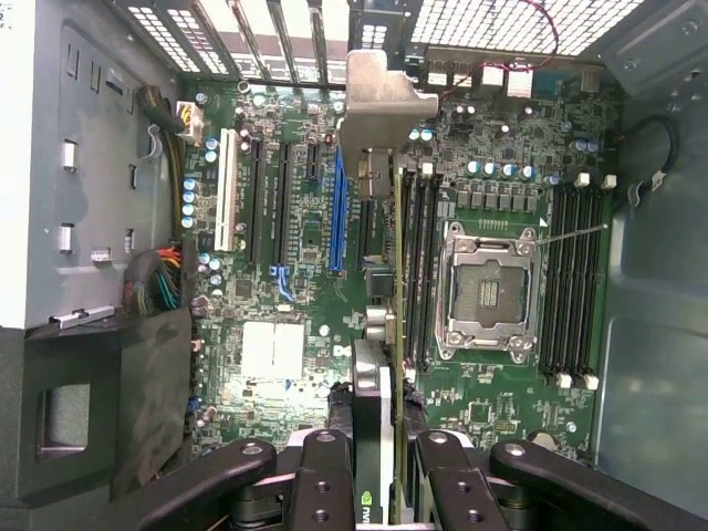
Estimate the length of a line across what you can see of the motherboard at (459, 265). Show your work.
Real span ~ 30.4 cm
Opposite edges: (199, 259), (605, 269)
Span in pixels = sqrt((605 - 199)**2 + (269 - 259)**2) = 406 px
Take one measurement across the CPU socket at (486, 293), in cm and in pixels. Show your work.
Real span ~ 8.3 cm
Opposite edges: (484, 348), (489, 238)
Span in pixels = sqrt((489 - 484)**2 + (348 - 238)**2) = 110 px
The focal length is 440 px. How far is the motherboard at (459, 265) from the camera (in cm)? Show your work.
Distance from the camera = focal length * real span / span in pixels = 440 * 30.4 / 406 = 32.9 cm
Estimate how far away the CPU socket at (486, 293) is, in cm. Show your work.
Distance from the camera = focal length * real span / span in pixels = 440 * 8.3 / 110 = 33.2 cm
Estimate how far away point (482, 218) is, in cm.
32.5
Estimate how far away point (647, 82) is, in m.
0.260
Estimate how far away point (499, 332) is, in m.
0.327
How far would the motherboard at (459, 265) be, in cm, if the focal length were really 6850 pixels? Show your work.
Distance from the camera = focal length * real span / span in pixels = 6850 * 30.4 / 406 = 512.9 cm
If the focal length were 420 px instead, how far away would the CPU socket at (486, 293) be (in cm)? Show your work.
Distance from the camera = focal length * real span / span in pixels = 420 * 8.3 / 110 = 31.7 cm
